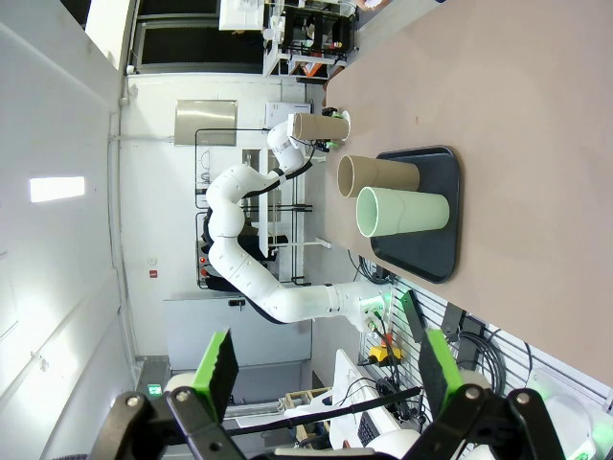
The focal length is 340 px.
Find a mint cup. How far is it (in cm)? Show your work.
Pixel: (386, 211)
Edge pixels: (402, 191), (402, 232)
Apparent size = 232 − 191 = 41 px
Actual size ≈ 7.2 cm
Depth = focal length × actual size ÷ apparent size = 340 × 7.2 ÷ 41 = 59.7 cm
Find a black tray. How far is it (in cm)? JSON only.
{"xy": [422, 253], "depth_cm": 69.4}
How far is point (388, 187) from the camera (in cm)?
67.0
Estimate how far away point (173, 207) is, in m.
4.225
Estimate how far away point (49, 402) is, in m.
1.863
